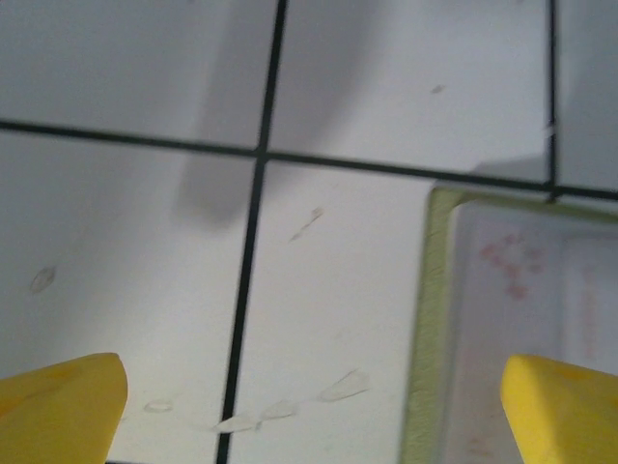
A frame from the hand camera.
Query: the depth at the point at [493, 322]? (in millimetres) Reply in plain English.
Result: The camera is separated from the point at [493, 322] by 121 mm.
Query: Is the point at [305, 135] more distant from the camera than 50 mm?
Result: yes
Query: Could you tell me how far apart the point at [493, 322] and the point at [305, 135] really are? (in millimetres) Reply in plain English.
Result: The point at [493, 322] and the point at [305, 135] sit about 86 mm from each other.
